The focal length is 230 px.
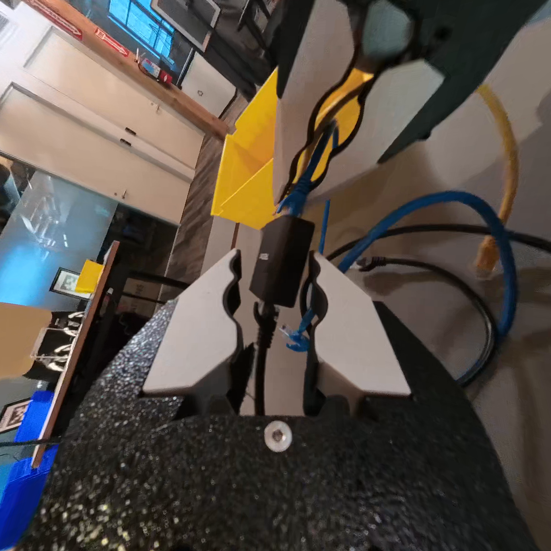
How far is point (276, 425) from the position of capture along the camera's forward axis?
0.052m

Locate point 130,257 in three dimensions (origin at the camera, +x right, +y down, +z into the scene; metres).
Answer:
(-2.225, -0.276, 3.553)

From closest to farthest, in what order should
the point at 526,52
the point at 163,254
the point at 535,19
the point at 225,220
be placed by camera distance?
the point at 535,19 < the point at 526,52 < the point at 225,220 < the point at 163,254

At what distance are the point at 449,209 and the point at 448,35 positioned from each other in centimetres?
15.9

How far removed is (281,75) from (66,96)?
16.304ft

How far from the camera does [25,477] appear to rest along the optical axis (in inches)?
44.64

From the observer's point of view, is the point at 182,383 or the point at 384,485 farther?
the point at 182,383

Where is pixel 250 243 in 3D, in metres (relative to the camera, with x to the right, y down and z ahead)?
(-0.054, -0.069, 0.493)

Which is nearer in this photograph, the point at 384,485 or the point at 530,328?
the point at 384,485

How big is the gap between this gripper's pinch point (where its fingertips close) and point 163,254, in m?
4.184

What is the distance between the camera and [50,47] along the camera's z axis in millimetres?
3258

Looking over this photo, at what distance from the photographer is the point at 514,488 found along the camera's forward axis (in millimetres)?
142

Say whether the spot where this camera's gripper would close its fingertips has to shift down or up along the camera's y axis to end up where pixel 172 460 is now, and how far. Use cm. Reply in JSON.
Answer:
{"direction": "down", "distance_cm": 5.3}

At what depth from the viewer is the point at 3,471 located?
1309 mm

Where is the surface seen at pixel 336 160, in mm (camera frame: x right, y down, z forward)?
(35, -66, 132)

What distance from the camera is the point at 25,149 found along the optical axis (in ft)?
9.640

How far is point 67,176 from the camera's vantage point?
317.7cm

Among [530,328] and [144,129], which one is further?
[144,129]

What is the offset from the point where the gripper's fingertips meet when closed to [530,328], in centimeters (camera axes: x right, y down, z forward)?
(17.3, 5.3, 0.6)

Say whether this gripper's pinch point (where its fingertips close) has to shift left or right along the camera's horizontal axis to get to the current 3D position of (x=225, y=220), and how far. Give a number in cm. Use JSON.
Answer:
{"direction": "left", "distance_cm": 14.1}

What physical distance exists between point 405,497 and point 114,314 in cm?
171.3

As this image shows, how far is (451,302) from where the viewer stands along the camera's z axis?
0.640ft

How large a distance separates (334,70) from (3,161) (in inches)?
176.23

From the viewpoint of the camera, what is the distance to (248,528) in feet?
0.125

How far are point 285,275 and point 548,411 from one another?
0.594 ft

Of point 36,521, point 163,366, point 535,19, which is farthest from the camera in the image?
point 535,19

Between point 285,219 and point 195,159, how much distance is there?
5.115 m
